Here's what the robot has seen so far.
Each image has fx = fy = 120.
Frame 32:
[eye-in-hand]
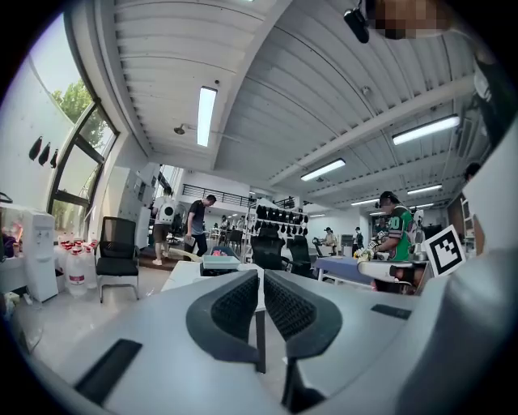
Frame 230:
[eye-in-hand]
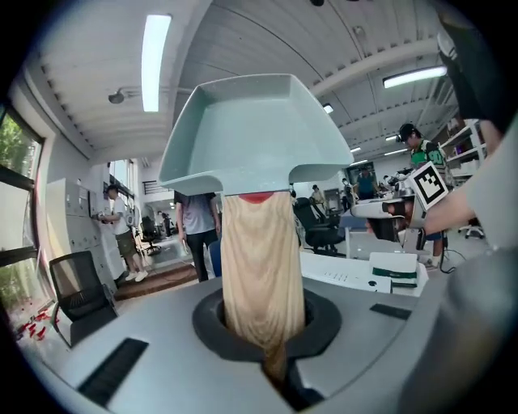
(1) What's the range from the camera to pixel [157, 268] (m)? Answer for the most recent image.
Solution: 2.0 m
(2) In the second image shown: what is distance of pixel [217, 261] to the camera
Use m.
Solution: 1.0 m
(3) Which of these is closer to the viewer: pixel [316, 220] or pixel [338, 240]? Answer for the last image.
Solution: pixel [338, 240]
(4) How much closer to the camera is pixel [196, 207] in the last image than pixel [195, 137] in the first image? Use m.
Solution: 0.9 m
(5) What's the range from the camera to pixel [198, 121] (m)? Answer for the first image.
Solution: 1.5 m
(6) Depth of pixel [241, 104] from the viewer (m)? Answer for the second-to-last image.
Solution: 1.5 m
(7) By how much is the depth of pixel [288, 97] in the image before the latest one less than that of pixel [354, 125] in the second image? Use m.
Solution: 1.3 m
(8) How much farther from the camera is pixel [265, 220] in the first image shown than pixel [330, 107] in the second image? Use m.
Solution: 1.8 m
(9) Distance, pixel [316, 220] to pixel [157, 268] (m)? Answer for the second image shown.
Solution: 3.4 m
